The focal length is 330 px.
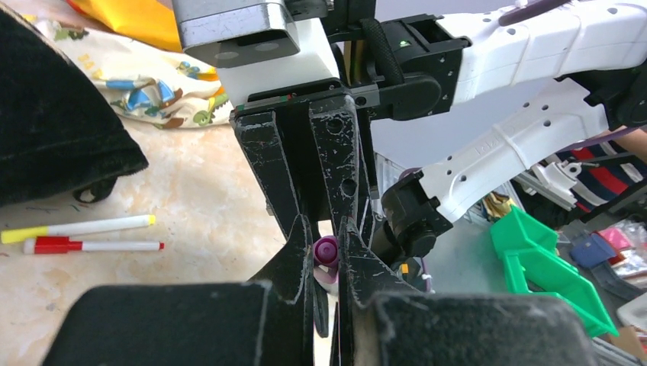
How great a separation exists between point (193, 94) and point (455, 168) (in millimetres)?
364

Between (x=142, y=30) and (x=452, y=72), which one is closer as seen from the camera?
(x=452, y=72)

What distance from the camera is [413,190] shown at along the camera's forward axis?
42.4cm

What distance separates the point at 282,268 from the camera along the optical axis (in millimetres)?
92

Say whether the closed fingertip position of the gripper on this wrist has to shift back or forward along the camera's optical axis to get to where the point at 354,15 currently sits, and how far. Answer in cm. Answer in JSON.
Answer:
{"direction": "forward", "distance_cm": 6.5}

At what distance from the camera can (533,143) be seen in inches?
14.01

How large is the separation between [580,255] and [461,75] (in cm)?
346.2

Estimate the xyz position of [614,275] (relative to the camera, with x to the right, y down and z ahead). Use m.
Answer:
(2.359, 0.765, 2.691)

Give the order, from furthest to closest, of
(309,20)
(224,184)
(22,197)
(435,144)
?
(435,144) > (224,184) > (22,197) > (309,20)

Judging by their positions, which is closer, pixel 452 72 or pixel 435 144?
pixel 452 72

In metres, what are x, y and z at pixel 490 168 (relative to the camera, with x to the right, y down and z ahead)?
(0.186, -0.016, 0.378)

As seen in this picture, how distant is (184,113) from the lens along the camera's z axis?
18.42 inches

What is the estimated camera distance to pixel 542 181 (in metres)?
1.231

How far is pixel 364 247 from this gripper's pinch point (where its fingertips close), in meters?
0.042

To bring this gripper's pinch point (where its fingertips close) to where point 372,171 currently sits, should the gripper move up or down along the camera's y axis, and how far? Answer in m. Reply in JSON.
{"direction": "up", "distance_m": 0.027}

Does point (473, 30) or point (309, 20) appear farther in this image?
point (473, 30)

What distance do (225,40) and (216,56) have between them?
18 millimetres

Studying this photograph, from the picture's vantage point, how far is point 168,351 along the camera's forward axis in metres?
0.031

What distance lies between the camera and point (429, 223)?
0.410m

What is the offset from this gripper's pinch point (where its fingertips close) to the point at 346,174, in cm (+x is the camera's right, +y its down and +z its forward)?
(0.9, -2.3, 1.8)

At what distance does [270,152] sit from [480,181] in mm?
304

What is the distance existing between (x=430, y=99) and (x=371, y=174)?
0.083 m

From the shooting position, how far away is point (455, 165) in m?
0.397

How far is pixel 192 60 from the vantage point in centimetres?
48.4

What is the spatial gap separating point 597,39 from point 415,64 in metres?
0.166

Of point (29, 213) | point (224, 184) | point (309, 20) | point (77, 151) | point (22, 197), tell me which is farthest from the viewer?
point (224, 184)

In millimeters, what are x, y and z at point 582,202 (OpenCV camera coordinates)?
(1027, 79, 1321)
